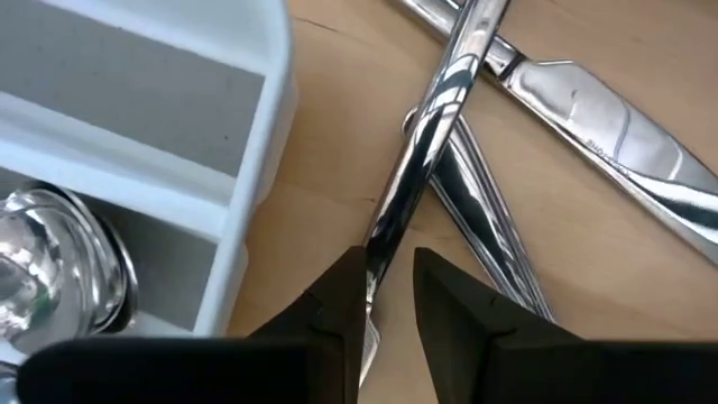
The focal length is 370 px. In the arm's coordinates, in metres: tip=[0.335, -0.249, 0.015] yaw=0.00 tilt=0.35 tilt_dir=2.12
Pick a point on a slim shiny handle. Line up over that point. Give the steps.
Slim shiny handle: pixel (381, 242)
Spot straight below the gripper: (397, 257)
Error right in the image ≈ -0.005 m
Error up in the image ≈ 0.004 m
Image right, in the arm's axes = (cos(yaw), sin(yaw)) = (cos(0.00), sin(0.00)) = (1.000, 0.000)
Image up, in the arm's axes = (-sin(yaw), cos(yaw)) = (0.000, 1.000)
Move = error right * image right + error up * image up = -0.005 * (1.000, 0.000) + 0.004 * (0.000, 1.000) = (-0.005, 0.004) m
Goal = tip + move = (0.335, -0.249) + (-0.005, 0.004) = (0.330, -0.245) m
Length of the move = sqrt((-0.005)^2 + 0.004^2) = 0.006 m
Already lined up (within 0.02 m)? 0.006 < 0.02, so yes
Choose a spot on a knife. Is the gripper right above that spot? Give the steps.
Knife: pixel (607, 118)
Spot straight below the gripper: (397, 257)
Error right in the image ≈ 0.063 m
Error up in the image ≈ 0.044 m
Image right, in the arm's axes = (cos(yaw), sin(yaw)) = (cos(0.00), sin(0.00)) = (1.000, 0.000)
Image up, in the arm's axes = (-sin(yaw), cos(yaw)) = (0.000, 1.000)
Move = error right * image right + error up * image up = 0.063 * (1.000, 0.000) + 0.044 * (0.000, 1.000) = (0.063, 0.044) m
Goal = tip + move = (0.335, -0.249) + (0.063, 0.044) = (0.398, -0.205) m
Length of the move = sqrt(0.063^2 + 0.044^2) = 0.077 m
Lined up (within 0.02 m)? 0.077 >= 0.02, so no
